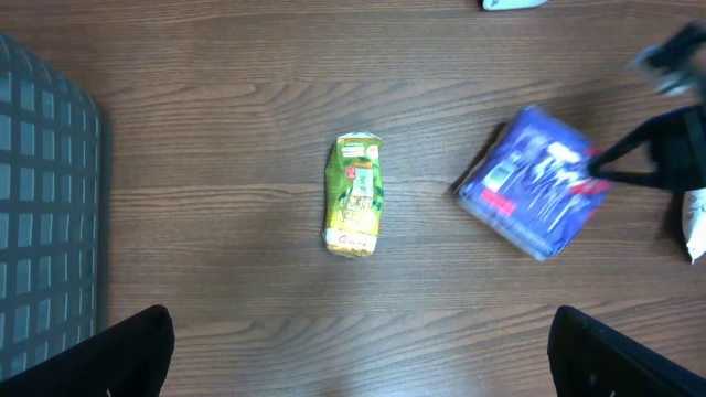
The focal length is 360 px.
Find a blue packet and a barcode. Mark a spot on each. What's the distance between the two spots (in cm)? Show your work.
Blue packet: pixel (531, 192), depth: about 37.2 cm
Barcode: pixel (496, 178), depth: about 37.6 cm
Difference across the image: about 3.7 cm
Depth difference = 37.6 - 37.2 = 0.4 cm
Total distance = sqrt(difference across the image^2 + depth difference^2) = sqrt(3.7^2 + 0.4^2) = 3.7 cm
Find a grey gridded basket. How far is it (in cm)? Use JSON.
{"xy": [55, 139], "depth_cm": 32.8}
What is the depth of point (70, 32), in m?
0.431
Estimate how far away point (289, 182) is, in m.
0.433
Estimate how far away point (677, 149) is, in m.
0.291
